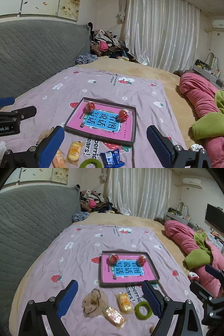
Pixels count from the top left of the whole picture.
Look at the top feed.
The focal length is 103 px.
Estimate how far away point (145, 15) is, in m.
1.788
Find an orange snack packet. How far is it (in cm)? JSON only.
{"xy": [59, 161], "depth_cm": 26.8}
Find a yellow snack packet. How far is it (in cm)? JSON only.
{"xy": [74, 150], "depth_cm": 31.2}
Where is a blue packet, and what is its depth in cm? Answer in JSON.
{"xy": [112, 158], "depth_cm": 30.5}
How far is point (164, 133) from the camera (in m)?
0.426
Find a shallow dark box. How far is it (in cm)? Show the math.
Pixel: (133, 124)
Endpoints: (70, 114), (136, 128)
Apparent size = sqrt((136 - 70)**2 + (128 - 114)**2) = 67 px
True size ~ 31.9 cm
Distance from the camera = focal length * true size / apparent size = 103 * 31.9 / 67 = 49.0 cm
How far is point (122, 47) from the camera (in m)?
2.123
